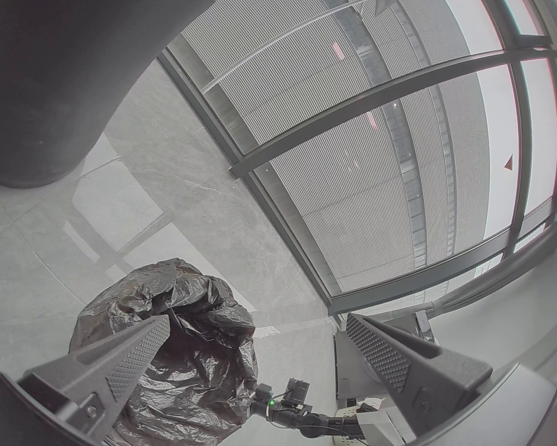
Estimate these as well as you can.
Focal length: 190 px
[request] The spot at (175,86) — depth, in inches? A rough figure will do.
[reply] about 29 in
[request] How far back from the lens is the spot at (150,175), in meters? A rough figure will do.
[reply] about 0.47 m
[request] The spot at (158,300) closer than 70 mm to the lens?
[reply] no
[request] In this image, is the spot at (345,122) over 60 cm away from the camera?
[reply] yes
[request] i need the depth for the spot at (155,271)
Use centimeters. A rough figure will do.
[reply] about 19 cm
